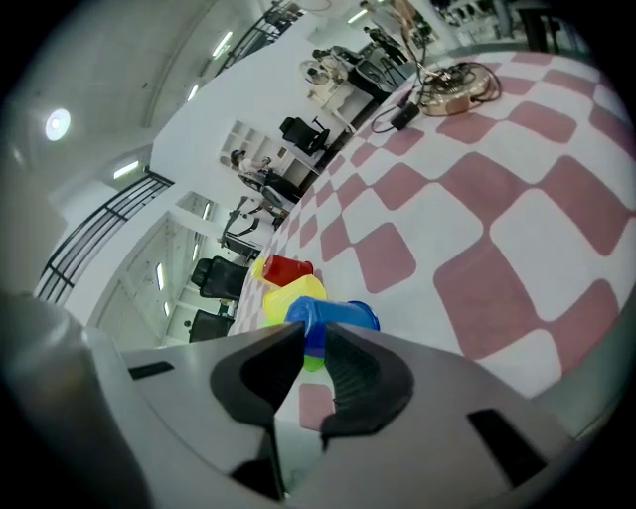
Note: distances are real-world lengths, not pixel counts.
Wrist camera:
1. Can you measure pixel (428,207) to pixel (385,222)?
0.058 metres
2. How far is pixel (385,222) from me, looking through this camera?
0.188 metres
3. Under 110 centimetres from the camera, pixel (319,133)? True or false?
false
